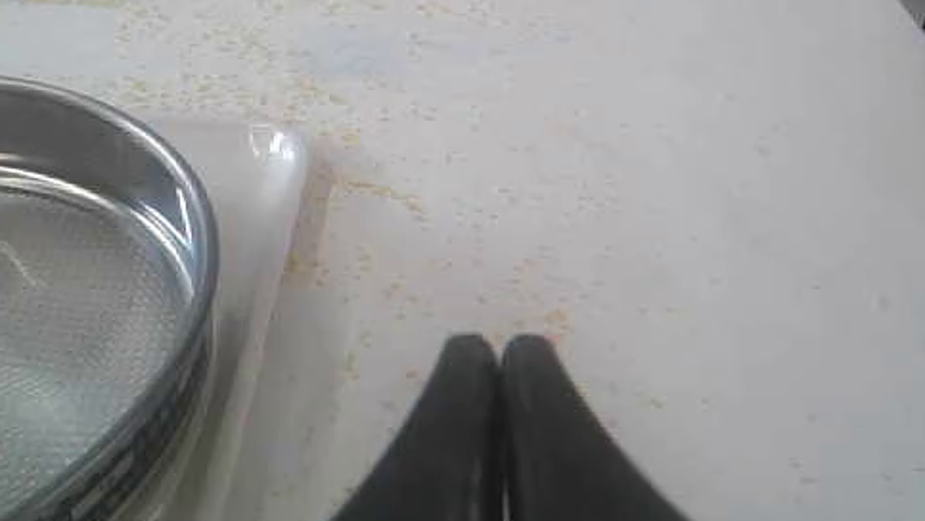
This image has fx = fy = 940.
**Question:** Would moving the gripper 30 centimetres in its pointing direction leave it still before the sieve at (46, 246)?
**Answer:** no

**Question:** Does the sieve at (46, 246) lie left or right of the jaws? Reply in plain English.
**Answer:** Left, as far as I can tell.

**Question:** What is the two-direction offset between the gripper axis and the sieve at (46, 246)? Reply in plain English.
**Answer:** Move 15.5 centimetres to the left and 7.5 centimetres down.

